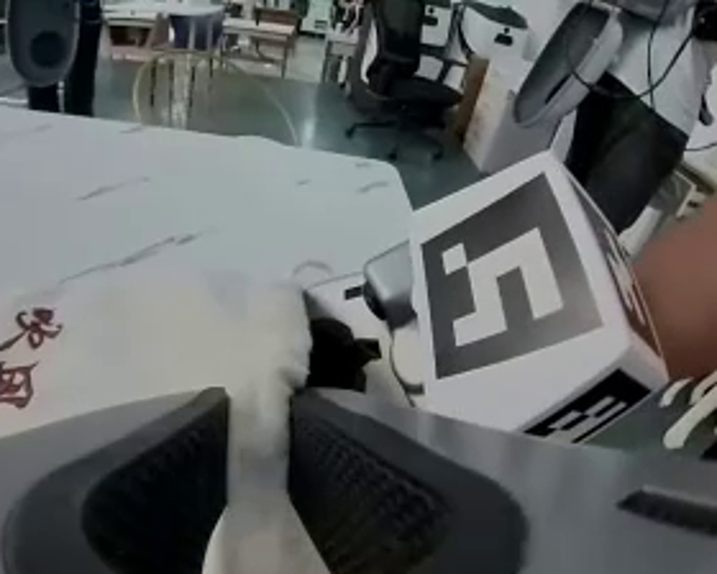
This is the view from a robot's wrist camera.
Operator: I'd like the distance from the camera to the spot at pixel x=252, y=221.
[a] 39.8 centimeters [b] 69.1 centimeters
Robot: a
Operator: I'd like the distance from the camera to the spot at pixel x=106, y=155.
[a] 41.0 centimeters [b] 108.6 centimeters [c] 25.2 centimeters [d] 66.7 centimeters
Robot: a
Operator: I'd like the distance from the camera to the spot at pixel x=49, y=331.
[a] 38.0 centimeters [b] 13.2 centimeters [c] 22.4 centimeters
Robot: c
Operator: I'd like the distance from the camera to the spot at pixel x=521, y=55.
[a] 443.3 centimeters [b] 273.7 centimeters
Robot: b
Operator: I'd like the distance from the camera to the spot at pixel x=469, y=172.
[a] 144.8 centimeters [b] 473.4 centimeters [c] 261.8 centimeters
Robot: c
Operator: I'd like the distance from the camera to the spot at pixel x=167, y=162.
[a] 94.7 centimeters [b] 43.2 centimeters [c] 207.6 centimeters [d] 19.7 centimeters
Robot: b
